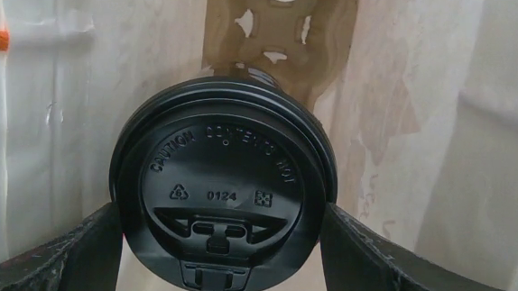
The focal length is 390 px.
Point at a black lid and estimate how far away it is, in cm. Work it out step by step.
Location: (224, 175)
Endpoints: (118, 140), (318, 228)
Span in the image = √((318 - 118)² + (228 - 140)²) = 219 px
Real span ≈ 7.8 cm
Depth = focal length · real span / span in the image = 390 · 7.8 / 219 = 13.9 cm
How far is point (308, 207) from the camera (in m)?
0.139
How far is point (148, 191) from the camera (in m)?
0.139
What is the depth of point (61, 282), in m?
0.087
